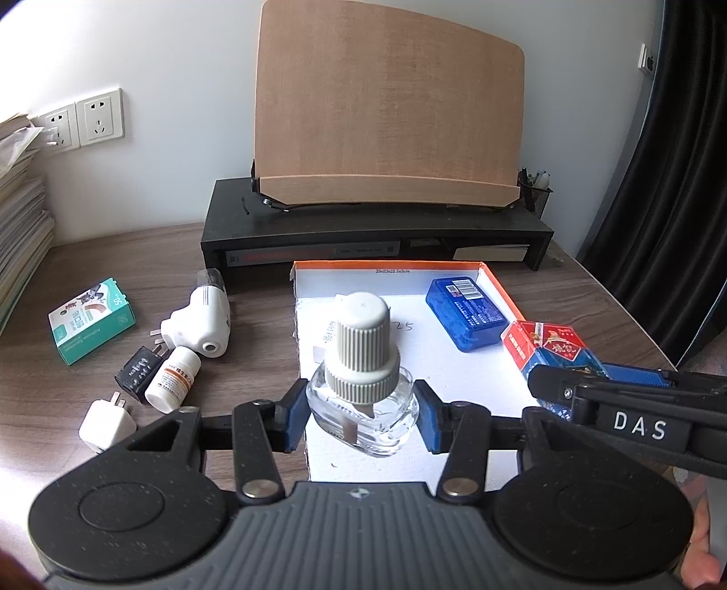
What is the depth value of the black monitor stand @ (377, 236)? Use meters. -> 0.383 m
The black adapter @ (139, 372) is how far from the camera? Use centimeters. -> 25.6 cm
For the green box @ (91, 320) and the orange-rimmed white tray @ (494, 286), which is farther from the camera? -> the orange-rimmed white tray
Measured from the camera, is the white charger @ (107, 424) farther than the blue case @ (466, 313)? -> no
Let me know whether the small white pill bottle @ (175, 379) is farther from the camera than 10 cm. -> yes
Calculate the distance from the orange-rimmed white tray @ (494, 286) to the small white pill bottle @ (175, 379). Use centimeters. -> 34.8 cm
